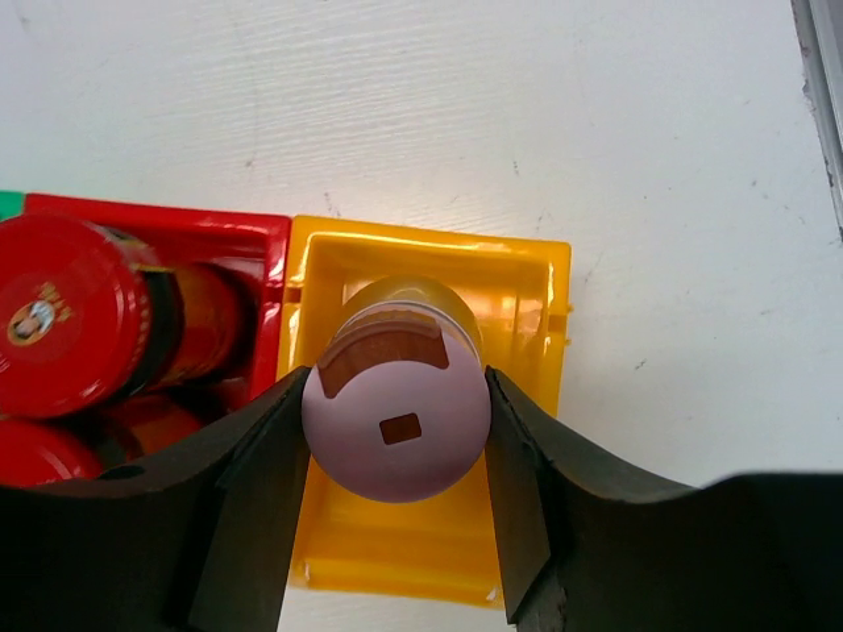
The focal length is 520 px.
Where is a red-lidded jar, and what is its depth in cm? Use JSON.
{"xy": [103, 323], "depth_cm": 16.3}
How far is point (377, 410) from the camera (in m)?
0.123
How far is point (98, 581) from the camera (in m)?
0.054
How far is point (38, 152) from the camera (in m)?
0.309
